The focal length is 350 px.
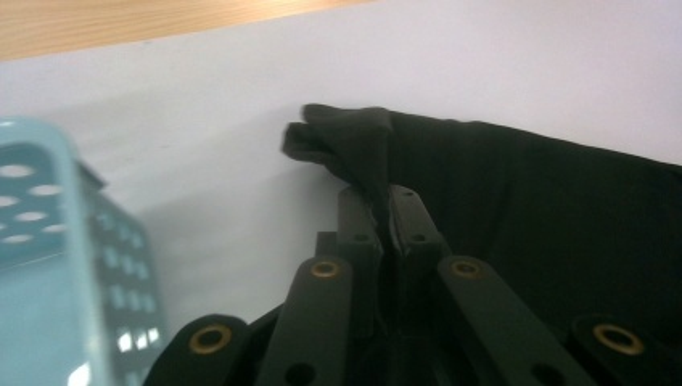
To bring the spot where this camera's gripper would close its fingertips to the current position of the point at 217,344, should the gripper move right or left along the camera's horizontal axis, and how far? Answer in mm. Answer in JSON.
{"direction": "left", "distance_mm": 31}

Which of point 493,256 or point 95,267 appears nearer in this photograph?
point 95,267

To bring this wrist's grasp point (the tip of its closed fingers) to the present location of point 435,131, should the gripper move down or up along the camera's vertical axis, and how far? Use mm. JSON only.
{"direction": "up", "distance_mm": 45}

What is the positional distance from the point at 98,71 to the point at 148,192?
87 millimetres

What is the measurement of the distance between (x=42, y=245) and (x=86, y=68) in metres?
0.111

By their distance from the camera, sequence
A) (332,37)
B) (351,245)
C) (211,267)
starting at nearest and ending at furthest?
(351,245), (211,267), (332,37)

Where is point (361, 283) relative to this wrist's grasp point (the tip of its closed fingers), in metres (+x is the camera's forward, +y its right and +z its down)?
(-0.032, -0.006, 0.014)

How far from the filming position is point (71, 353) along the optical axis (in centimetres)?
15.6

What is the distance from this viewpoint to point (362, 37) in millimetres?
250

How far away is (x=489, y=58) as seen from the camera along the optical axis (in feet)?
0.858

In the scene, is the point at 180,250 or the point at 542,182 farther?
the point at 542,182

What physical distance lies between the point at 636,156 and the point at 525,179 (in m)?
0.089

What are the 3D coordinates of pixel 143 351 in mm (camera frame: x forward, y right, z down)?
(124, -70, 57)

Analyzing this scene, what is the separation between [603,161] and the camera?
22.9cm

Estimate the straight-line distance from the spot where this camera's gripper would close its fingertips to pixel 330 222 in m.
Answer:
0.088

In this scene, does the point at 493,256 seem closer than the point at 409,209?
No

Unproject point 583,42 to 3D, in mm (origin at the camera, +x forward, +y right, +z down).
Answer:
(284, 200, -123)

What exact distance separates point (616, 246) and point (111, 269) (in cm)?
26.3

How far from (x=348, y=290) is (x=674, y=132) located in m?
0.328

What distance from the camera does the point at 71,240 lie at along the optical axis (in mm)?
99

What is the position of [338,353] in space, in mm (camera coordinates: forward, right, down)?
(51, 0, 24)

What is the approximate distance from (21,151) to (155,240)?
79 mm

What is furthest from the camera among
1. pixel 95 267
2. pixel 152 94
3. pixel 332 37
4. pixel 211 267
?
pixel 332 37

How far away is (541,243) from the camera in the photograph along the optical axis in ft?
0.678

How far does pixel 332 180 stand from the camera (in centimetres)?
20.7

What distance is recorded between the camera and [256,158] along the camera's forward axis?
0.205m

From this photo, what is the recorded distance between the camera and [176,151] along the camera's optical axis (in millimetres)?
199
